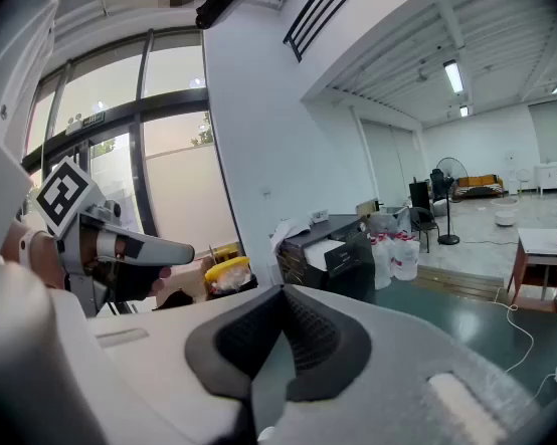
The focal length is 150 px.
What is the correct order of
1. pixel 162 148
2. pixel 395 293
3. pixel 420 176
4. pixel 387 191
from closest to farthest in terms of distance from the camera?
pixel 395 293 → pixel 162 148 → pixel 387 191 → pixel 420 176

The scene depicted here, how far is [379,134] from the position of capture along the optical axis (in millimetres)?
2717

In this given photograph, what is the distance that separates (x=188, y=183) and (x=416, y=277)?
2.77 meters

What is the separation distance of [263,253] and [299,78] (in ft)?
7.52

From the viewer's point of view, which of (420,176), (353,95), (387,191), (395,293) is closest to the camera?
(395,293)

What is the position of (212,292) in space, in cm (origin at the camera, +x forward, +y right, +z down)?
(109.0, -51.1, 55.1)

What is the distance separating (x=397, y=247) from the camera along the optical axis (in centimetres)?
136.6

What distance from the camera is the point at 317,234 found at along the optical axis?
2.922ft

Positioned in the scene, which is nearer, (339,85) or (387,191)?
(339,85)

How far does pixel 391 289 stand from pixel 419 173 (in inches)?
182.12

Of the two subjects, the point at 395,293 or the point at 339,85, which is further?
the point at 339,85

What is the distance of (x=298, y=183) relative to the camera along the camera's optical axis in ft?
5.70

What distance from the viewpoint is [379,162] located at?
8.816 feet

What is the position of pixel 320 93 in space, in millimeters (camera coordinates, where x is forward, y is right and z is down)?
(1753, 605, -1872)

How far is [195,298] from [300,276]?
3.167 ft

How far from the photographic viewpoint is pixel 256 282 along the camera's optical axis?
1.23 m

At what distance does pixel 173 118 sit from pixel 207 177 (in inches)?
36.56

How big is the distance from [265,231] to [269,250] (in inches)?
8.50

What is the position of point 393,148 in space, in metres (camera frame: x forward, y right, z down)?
(2.955, 2.838, -1.801)

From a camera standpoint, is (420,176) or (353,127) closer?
(353,127)

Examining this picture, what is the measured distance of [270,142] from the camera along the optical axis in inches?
62.49

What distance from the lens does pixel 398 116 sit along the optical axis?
274.7cm

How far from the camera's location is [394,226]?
1.79 meters
